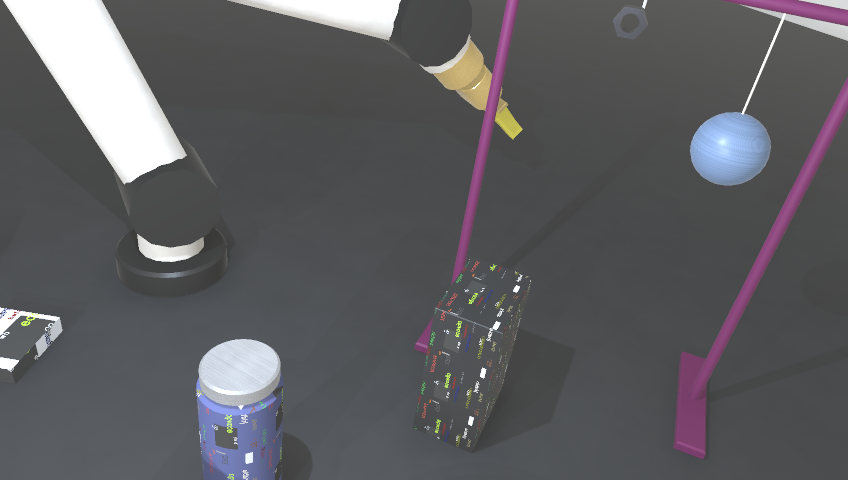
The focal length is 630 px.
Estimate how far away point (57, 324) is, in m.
0.672
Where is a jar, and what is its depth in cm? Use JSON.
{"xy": [240, 411], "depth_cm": 45.8}
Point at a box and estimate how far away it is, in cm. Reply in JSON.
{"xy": [469, 351], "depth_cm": 56.2}
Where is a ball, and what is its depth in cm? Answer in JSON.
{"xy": [730, 148], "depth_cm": 55.0}
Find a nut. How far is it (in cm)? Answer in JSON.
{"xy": [630, 33], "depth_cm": 55.6}
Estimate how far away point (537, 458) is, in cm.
62.7
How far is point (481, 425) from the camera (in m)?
0.621
